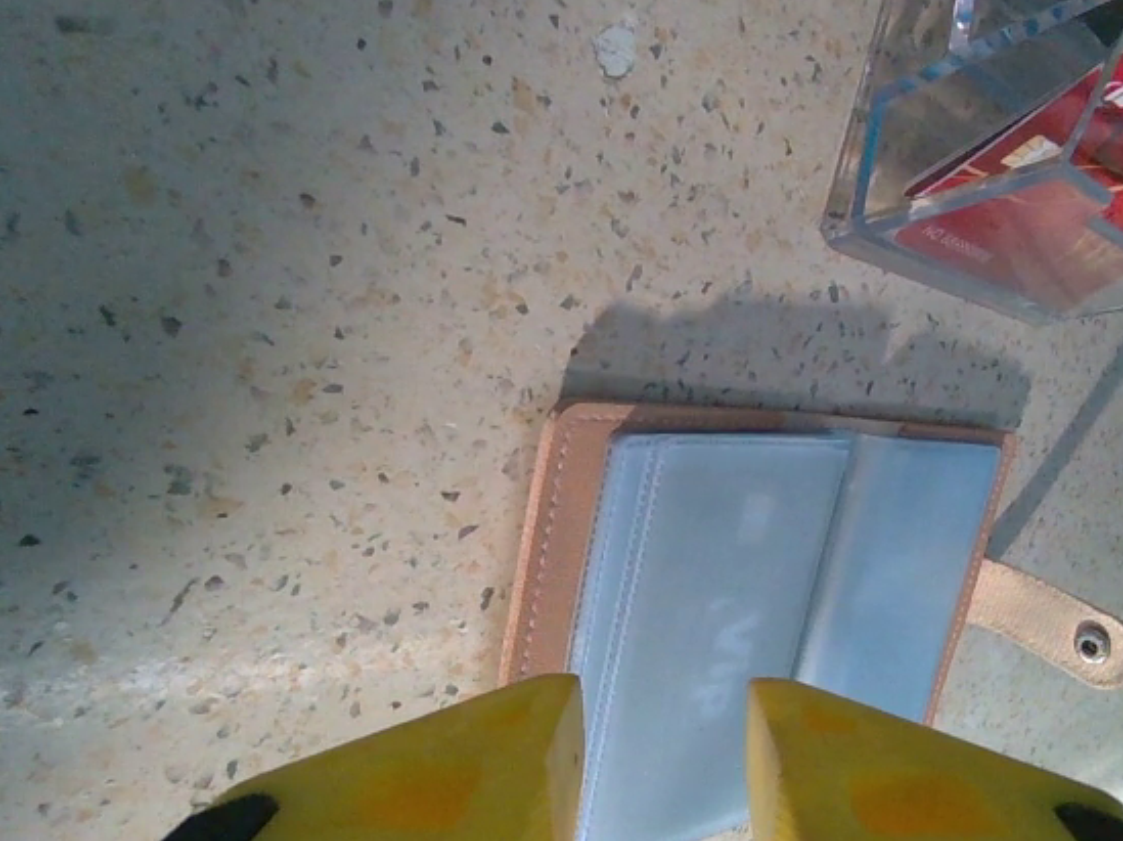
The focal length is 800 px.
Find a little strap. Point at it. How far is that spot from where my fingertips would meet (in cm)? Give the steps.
Where the fingertips would meet: pixel (663, 719), depth ≈ 9.3 cm
Little strap: pixel (1052, 635), depth ≈ 23.3 cm
Ahead = object depth - fingertip depth = 23.3 - 9.3 = 14.0 cm
Right of the fingertips ≈ 11.6 cm
Down from the fingertips ≈ 2.7 cm
Total distance = √(ahead² + right² + down²) = √(14.0² + 11.6² + 2.7²) = 18.4 cm
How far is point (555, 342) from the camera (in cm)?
13.5
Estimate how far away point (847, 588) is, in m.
0.192
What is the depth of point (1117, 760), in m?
0.417
